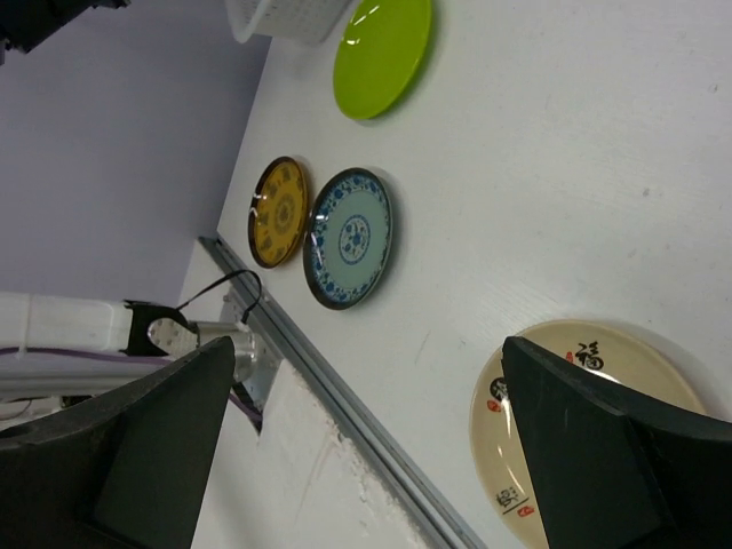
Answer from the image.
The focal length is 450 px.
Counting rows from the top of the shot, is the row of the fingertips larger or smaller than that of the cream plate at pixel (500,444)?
The row number is smaller for the fingertips.

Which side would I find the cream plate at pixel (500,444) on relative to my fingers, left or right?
Right for the cream plate at pixel (500,444).

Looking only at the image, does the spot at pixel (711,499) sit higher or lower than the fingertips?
In the image, the spot at pixel (711,499) appears lower than the fingertips.

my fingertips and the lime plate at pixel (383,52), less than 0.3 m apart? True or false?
False

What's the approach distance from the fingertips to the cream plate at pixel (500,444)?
Estimated 0.040 m.

